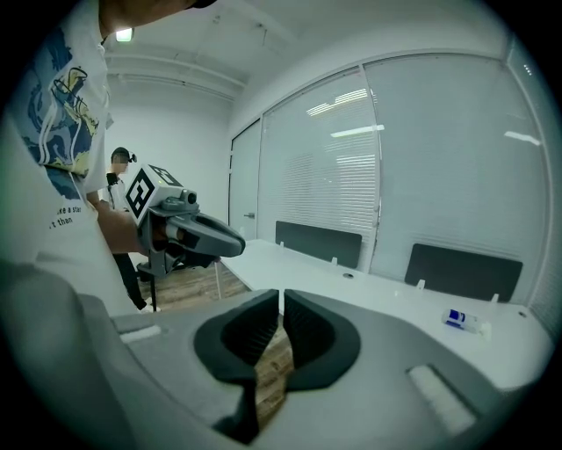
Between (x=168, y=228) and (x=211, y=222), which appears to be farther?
(x=211, y=222)

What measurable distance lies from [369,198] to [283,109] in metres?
1.30

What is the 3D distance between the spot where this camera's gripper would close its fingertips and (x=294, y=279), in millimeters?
637

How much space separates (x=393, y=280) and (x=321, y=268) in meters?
0.44

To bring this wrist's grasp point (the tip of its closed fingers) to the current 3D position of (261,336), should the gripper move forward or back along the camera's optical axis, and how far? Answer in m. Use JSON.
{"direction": "back", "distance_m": 0.027}

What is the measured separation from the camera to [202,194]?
81.50 inches

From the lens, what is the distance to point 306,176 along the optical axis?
102.4cm

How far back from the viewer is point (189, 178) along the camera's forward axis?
191.2 cm

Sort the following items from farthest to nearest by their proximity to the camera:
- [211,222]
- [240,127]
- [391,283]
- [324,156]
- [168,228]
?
[240,127]
[324,156]
[391,283]
[211,222]
[168,228]

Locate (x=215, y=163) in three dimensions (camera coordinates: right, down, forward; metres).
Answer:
(-1.199, -1.079, 2.141)

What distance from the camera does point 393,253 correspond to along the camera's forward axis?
619 millimetres

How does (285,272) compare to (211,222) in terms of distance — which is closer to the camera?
(211,222)

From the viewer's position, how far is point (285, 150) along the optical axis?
1.18 meters

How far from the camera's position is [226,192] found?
7.554 ft

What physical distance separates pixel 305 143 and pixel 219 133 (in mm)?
2041

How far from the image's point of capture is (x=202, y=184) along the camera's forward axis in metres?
2.05

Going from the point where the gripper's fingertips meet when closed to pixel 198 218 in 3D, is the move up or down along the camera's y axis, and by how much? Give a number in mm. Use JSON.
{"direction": "up", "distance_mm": 61}

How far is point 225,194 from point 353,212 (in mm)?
2171

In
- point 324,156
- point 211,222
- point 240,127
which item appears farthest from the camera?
point 240,127

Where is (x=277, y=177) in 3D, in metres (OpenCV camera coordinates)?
(-0.047, -0.451, 1.274)

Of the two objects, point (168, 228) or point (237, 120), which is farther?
point (237, 120)

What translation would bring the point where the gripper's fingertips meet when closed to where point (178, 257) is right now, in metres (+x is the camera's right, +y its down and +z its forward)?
(-0.155, 0.001, 0.067)

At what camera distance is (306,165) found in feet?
3.36

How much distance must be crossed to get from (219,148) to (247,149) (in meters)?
0.82

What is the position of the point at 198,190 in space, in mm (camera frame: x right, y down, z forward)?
(-1423, -570, 2029)

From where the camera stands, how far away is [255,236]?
1.61m

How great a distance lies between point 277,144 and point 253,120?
31.49 inches
